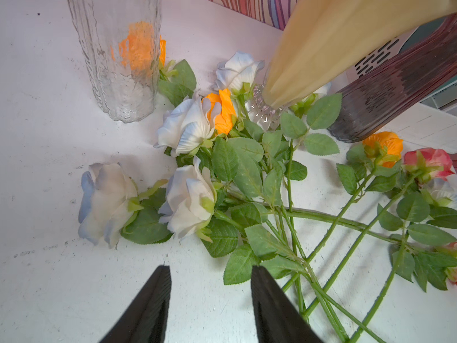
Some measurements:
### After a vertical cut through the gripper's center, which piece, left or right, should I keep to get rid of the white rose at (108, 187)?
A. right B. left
A

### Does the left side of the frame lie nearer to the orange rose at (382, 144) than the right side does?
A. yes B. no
B

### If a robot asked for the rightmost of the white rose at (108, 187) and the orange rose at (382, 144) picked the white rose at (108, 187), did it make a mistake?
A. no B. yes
B

